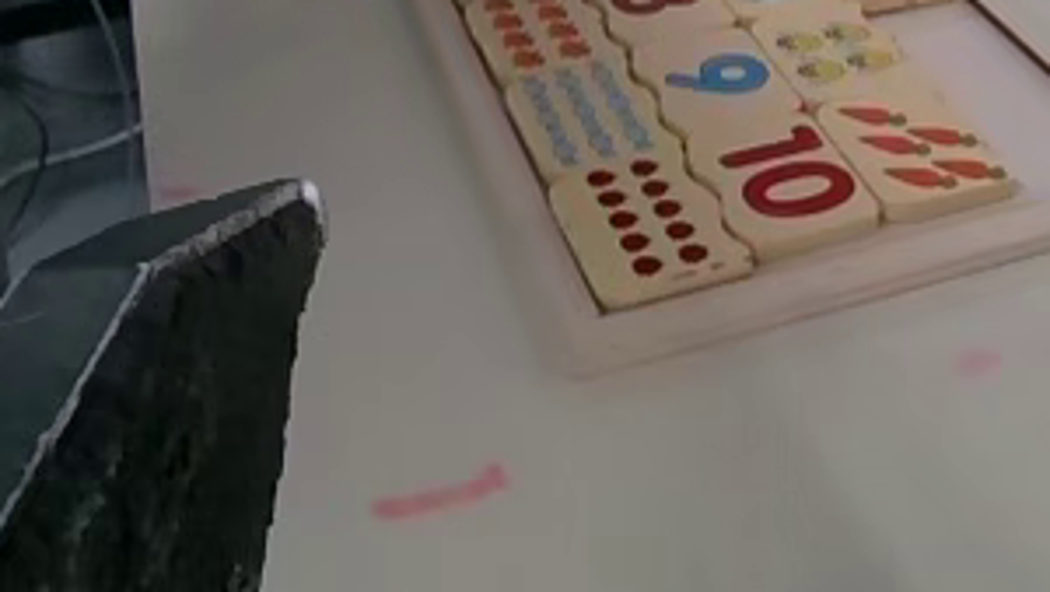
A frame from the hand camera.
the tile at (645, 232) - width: 3 cm
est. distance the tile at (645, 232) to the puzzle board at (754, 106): 5 cm
